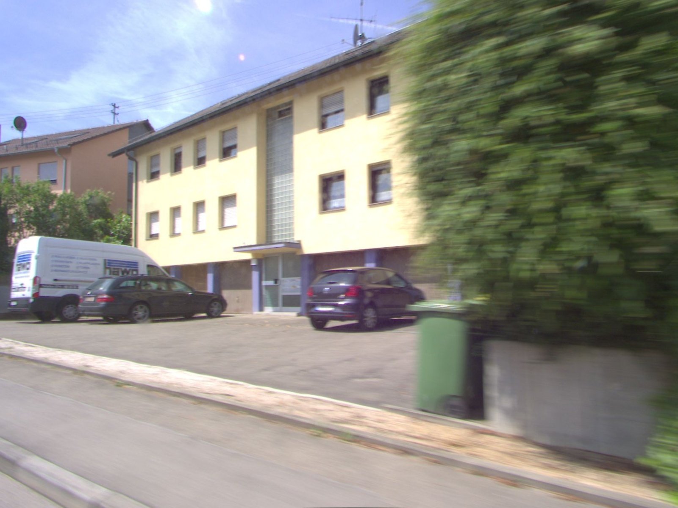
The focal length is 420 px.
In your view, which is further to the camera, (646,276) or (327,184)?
(327,184)

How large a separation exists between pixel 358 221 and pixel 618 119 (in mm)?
11261

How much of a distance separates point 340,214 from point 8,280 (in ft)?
46.9

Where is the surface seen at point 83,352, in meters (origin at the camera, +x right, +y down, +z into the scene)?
(-4.41, 1.64, 7.31)

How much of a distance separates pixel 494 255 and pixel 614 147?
0.91m

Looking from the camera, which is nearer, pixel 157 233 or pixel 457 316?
pixel 457 316

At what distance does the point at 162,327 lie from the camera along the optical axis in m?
11.1

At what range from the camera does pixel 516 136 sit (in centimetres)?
256

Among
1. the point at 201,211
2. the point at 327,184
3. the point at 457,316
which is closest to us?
the point at 457,316

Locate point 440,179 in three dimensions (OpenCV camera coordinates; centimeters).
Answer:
(76, -54, 312)

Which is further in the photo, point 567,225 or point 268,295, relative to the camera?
point 268,295

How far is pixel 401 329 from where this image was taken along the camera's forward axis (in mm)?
9728

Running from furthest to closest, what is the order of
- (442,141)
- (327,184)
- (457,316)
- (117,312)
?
(327,184), (117,312), (457,316), (442,141)

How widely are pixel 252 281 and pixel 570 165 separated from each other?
15.5 metres

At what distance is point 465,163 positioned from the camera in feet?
8.58

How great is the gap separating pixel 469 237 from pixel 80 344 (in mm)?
8083

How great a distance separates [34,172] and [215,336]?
77.0 feet

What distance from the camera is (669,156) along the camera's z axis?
245cm

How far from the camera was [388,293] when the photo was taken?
993 centimetres

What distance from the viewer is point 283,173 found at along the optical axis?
53.9 ft

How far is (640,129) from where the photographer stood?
2.39 m

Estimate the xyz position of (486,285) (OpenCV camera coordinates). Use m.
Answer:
(1.02, 0.21, 2.85)

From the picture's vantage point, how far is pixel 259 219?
54.0ft
